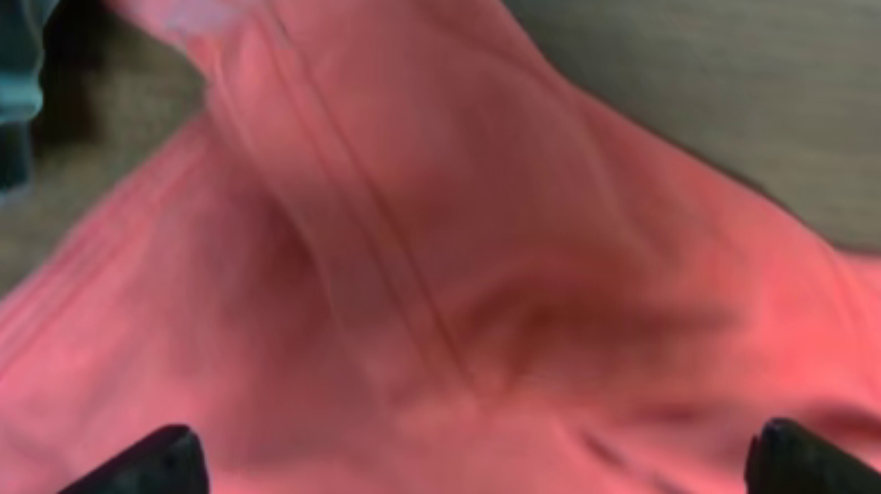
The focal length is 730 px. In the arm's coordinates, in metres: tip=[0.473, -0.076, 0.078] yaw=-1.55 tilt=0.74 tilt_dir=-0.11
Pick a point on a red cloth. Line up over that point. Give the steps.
Red cloth: pixel (477, 322)
Going straight down, the gripper lands at: (431, 439)
Offset right in the picture ≈ 0.010 m
Offset up in the picture ≈ 0.028 m
Picture right, in the arm's axes = (cos(yaw), sin(yaw)) = (cos(-1.55), sin(-1.55)) = (0.021, -1.000)
Picture up, in the arm's axes = (-sin(yaw), cos(yaw)) = (1.000, 0.021)
Move = offset right × picture right + offset up × picture up = 0.010 × (0.021, -1.000) + 0.028 × (1.000, 0.021) = (0.028, -0.009) m
Target = tip + move = (0.473, -0.076) + (0.028, -0.009) = (0.501, -0.085) m
Length of the move = √(0.028² + (-0.009)²) = 0.029 m
Lined up already (within 0.02 m)? 0.029 ≥ 0.02, so no
